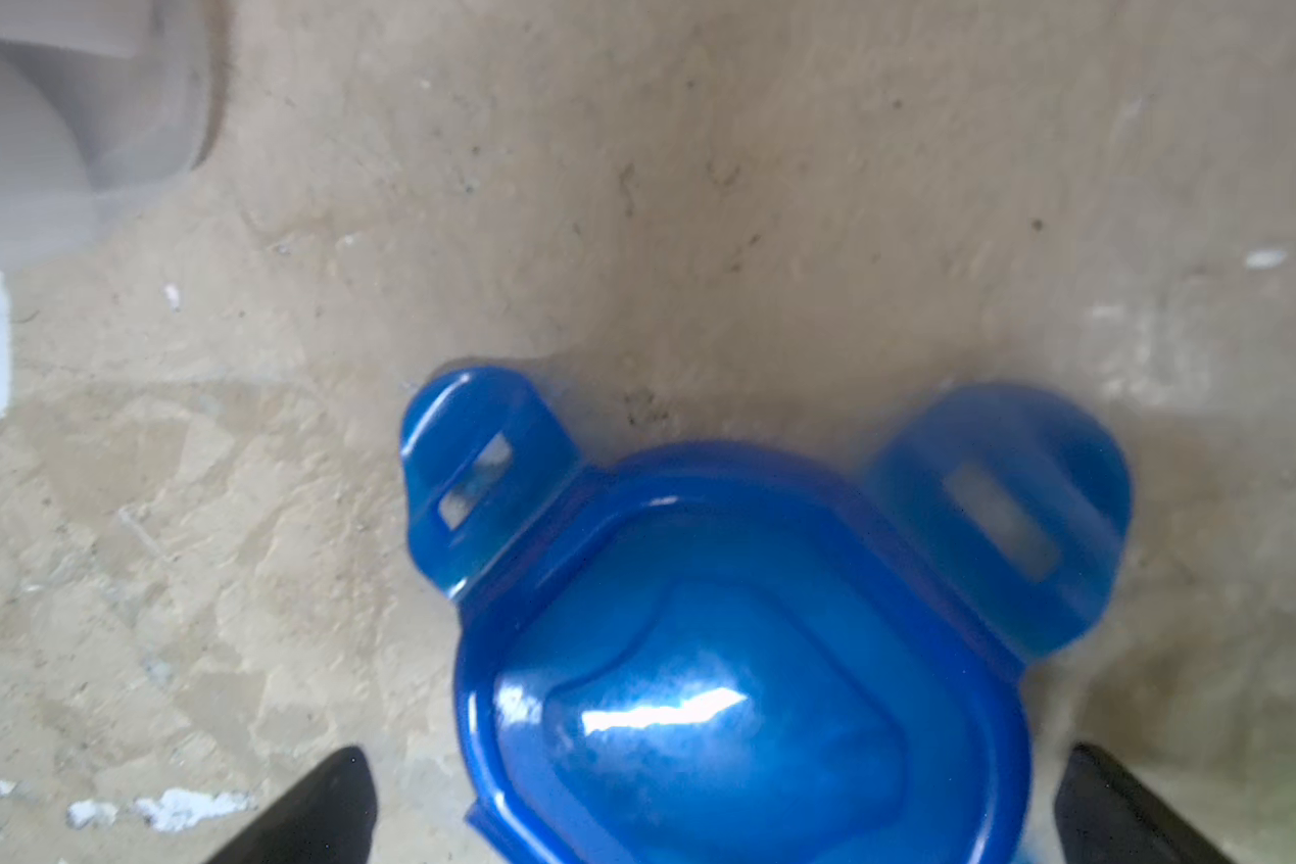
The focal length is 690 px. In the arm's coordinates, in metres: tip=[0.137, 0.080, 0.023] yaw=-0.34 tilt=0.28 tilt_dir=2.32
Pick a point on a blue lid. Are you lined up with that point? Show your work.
Blue lid: at (748, 644)
Going straight down, the gripper lands at: (731, 733)
Error right in the picture ≈ 0.002 m
Error up in the picture ≈ 0.015 m
Picture right, in the arm's axes = (cos(yaw), sin(yaw)) = (cos(-0.34), sin(-0.34)) = (0.943, -0.333)
Picture up, in the arm's axes = (-sin(yaw), cos(yaw)) = (0.333, 0.943)
Move = error right * picture right + error up * picture up = 0.002 * (0.943, -0.333) + 0.015 * (0.333, 0.943) = (0.007, 0.013) m
New position = tip + move = (0.137, 0.080) + (0.007, 0.013) = (0.144, 0.093) m
Length of the move = sqrt(0.007^2 + 0.013^2) = 0.015 m
Lined up (within 0.02 m)? 0.015 < 0.02, so yes
